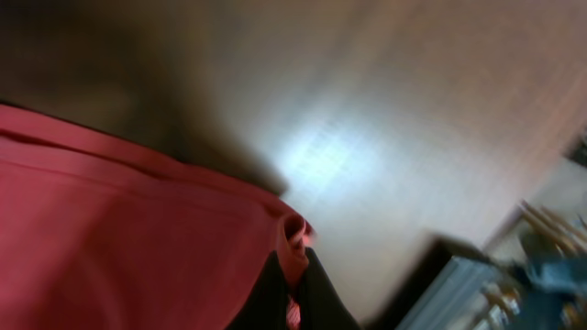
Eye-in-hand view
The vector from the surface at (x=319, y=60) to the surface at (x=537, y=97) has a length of 6.4 inches.
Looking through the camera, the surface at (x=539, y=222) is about 51.0 inches away.
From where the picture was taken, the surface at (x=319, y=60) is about 6.0 inches away.
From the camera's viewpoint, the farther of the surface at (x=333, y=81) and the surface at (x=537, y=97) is the surface at (x=537, y=97).
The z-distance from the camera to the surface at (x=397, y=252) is 9.3 inches.
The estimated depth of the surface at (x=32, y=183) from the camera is 5.5 inches.
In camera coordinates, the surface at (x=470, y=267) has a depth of 9.5 inches.
